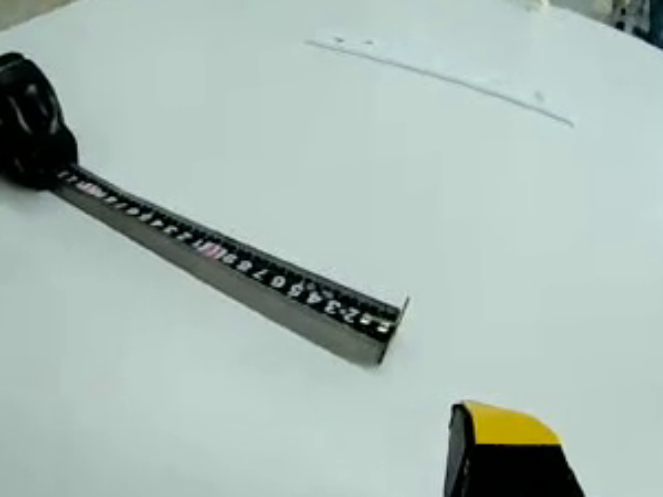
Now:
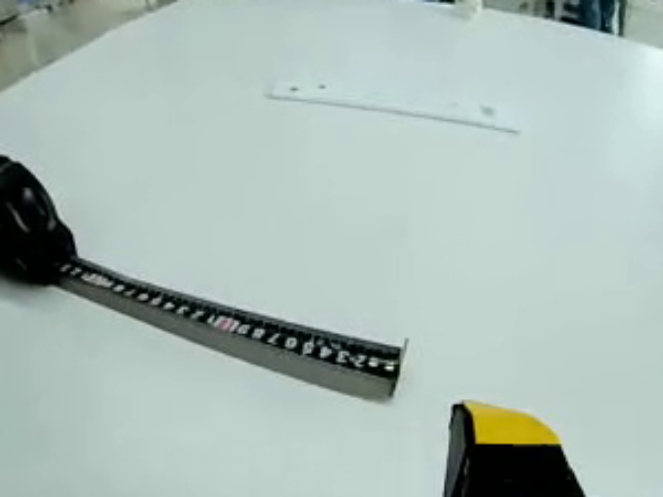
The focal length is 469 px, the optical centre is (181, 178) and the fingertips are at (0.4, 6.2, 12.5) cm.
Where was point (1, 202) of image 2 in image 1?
[4, 96]
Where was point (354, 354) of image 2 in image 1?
[346, 306]
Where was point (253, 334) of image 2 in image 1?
[239, 266]
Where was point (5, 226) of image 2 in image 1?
[7, 123]
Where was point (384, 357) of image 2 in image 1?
[379, 315]
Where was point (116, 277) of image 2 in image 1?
[110, 188]
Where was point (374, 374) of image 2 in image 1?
[364, 333]
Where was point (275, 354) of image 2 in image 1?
[261, 293]
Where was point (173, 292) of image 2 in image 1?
[164, 210]
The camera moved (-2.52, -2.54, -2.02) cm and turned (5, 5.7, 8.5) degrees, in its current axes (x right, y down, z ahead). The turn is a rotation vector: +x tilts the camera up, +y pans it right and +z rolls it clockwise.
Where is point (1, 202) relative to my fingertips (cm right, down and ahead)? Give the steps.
Match in image 1: (4, 96)
Lens distortion: small
Corrected for the turn = (4, 96) rotated by (-5, -5.7, -8.5) degrees = (-57, 166)
Parallax in x = -57 - 1 = -58 px
Pixels from centre = -57 - 181 = -238 px
Depth = (focal length * move right - pixels from centre * move ahead) / parallax = (469 * (-2.52) - (-238) * (-2.02)) / (-58) = (-1181.88 - 480.76) / (-58) = -1662.64 / (-58) = 28.7 cm
Right of the camera: about -11.6 cm
Down from the camera: about 1.5 cm
Offset = (right, down, depth) - fingertips = (-11.6, 1.5, 28.7) - (0.4, 6.2, 12.5) = (-12.0, -4.7, 16.2) cm
Would closing now pinch that exact spot? no
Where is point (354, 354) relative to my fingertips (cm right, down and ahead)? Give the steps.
Match in image 1: (346, 306)
Lens distortion: too large to triangulate
Depth: about 21.8 cm
Right of the camera: about 8.9 cm
Down from the camera: about 9.1 cm
Offset = (right, down, depth) - fingertips = (8.9, 9.1, 21.8) - (0.4, 6.2, 12.5) = (8.5, 2.9, 9.3) cm
Would closing now pinch that exact spot? no
